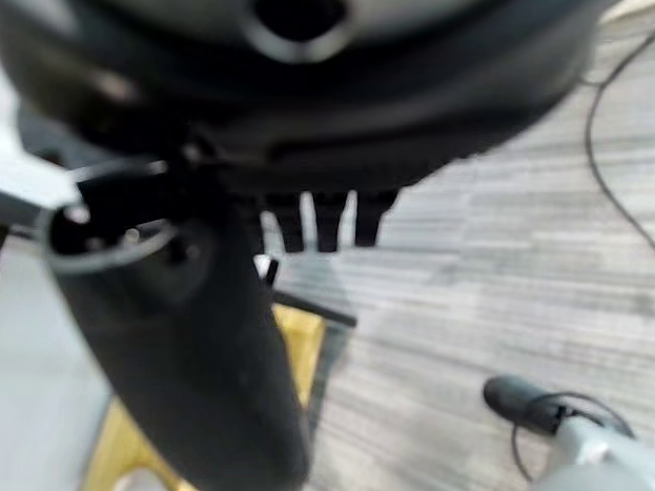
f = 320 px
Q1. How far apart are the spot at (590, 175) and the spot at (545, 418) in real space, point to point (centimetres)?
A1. 41.2 centimeters

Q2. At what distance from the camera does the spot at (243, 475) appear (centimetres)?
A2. 9.3 centimeters

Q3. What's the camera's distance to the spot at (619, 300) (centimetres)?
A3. 48.9 centimeters

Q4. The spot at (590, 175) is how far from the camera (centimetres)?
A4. 55.6 centimeters

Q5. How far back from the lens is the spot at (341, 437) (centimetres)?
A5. 66.7 centimeters

